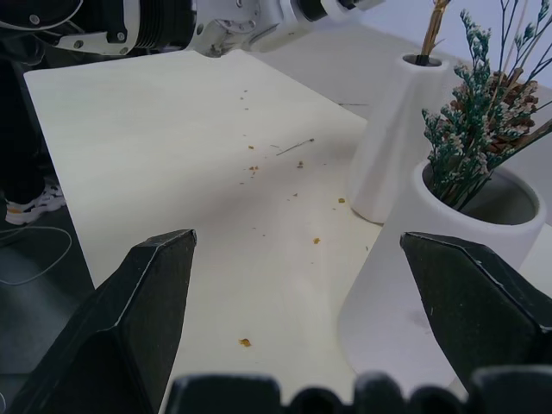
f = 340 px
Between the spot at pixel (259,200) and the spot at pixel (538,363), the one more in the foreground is the spot at pixel (538,363).
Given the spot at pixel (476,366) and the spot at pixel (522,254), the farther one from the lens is the spot at pixel (522,254).
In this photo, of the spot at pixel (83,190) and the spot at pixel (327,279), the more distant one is the spot at pixel (83,190).
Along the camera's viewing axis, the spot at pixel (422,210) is 15.4 centimeters out.
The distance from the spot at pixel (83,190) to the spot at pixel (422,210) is 32.8 centimeters.
